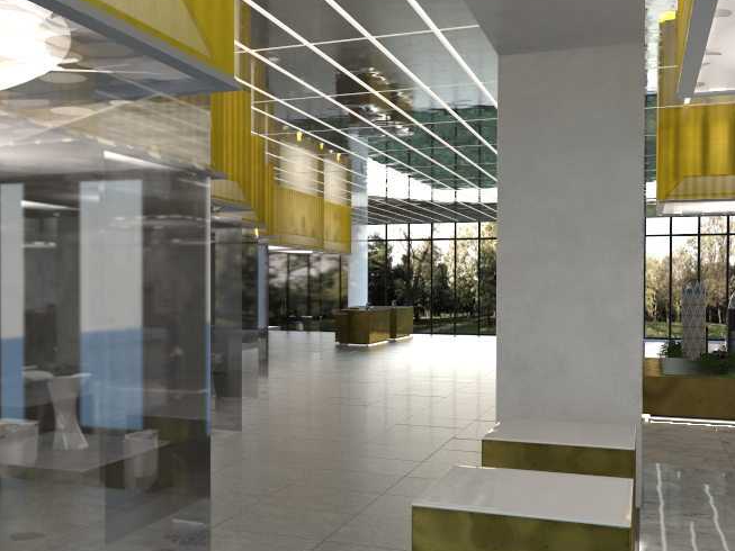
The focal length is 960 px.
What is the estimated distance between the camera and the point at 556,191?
12124 millimetres

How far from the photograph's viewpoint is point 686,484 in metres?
13.4

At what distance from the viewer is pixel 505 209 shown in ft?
40.2

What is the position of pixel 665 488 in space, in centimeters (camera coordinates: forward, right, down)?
(1304, 367, 271)

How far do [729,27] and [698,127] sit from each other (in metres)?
13.4

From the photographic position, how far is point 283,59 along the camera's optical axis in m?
14.3

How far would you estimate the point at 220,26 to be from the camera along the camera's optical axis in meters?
6.14

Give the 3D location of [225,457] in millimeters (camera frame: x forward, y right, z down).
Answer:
(14074, -2102, 2698)

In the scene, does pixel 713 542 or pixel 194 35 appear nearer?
pixel 194 35

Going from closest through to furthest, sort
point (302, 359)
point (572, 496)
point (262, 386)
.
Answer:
point (572, 496) < point (262, 386) < point (302, 359)

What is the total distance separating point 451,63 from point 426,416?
24.0 feet

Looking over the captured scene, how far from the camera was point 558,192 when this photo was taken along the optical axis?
1212 centimetres

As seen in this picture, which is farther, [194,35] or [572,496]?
[572,496]

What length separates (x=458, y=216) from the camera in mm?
47922

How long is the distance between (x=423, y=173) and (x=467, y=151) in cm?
518

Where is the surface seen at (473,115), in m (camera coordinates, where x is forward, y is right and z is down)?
(19.62, 1.99, -3.12)

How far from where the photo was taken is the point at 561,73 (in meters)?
12.1

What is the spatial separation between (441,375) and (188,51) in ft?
76.4

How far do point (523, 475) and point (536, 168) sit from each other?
5.55m

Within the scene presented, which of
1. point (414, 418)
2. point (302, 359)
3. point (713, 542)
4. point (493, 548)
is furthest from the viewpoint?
point (302, 359)

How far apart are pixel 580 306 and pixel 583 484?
16.6 ft

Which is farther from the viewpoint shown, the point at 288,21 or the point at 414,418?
the point at 414,418

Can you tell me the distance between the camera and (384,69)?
50.0 feet
